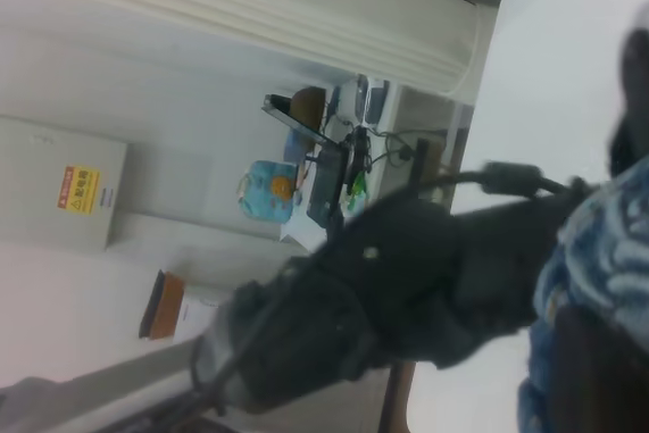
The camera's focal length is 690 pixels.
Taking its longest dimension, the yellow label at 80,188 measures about 0.18 m.
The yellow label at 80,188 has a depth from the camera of 2.72 m.
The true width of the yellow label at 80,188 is 0.13 m.
